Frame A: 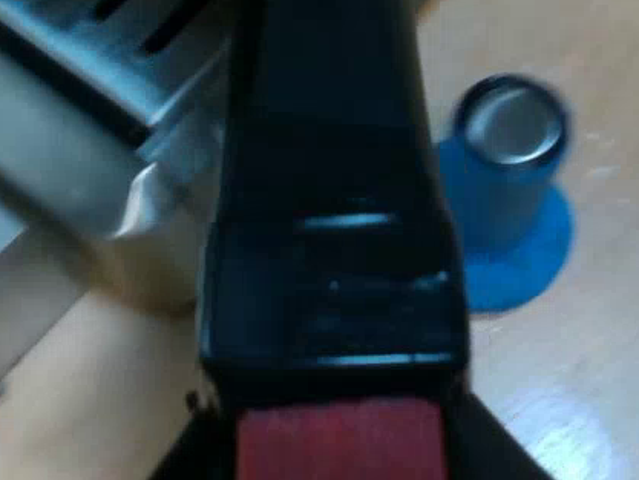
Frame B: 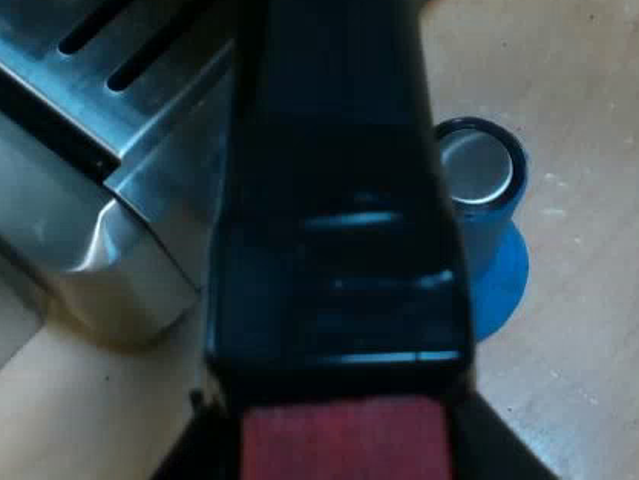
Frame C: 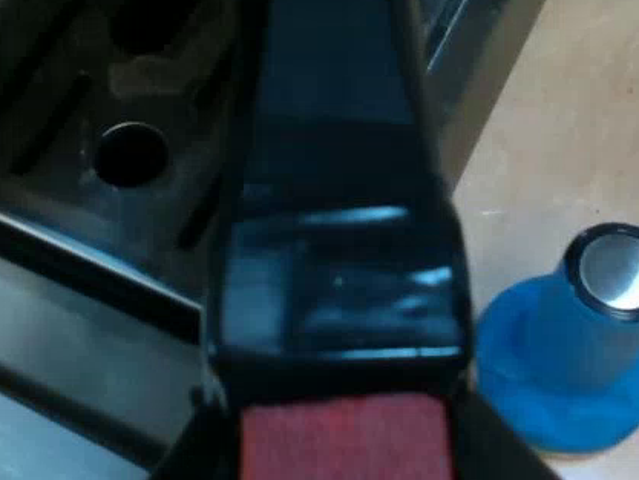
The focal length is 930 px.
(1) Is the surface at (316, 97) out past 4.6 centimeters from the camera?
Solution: yes
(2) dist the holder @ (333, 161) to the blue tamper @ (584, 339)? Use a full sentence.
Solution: The distance separating the holder @ (333, 161) and the blue tamper @ (584, 339) is roughly 13.5 centimeters.
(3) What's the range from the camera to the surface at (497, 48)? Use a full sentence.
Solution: The surface at (497, 48) lies at roughly 26.3 centimeters from the camera.
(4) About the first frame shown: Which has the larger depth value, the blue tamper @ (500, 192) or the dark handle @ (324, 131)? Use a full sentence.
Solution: Comparing the blue tamper @ (500, 192) with the dark handle @ (324, 131), the object at greater depth is the blue tamper.
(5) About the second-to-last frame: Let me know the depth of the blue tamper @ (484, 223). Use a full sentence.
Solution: The distance between the lens and the blue tamper @ (484, 223) is 20.3 centimeters.
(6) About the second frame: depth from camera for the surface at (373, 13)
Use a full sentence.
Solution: Looking through the camera, the surface at (373, 13) is about 10.5 centimeters away.
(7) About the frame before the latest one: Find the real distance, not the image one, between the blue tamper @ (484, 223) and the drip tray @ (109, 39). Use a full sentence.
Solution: Measured point to point, the blue tamper @ (484, 223) and the drip tray @ (109, 39) are 10.1 centimeters apart.
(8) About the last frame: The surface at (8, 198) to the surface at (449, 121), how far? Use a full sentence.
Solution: A string stretched from the surface at (8, 198) to the surface at (449, 121) would measure 11.5 centimeters.
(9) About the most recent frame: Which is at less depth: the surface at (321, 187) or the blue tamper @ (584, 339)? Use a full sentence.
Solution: The nearer to the camera, of the surface at (321, 187) and the blue tamper @ (584, 339), is the surface at (321, 187).
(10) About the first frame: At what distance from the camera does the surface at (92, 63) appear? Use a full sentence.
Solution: Seen from the camera, the surface at (92, 63) lies at a depth of 21.9 centimeters.
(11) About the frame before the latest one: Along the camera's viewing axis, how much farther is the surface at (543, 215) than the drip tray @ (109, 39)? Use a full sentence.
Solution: From the camera, the surface at (543, 215) is more distant than the drip tray @ (109, 39) by 4.7 centimeters.
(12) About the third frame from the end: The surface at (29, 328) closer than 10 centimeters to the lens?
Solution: no
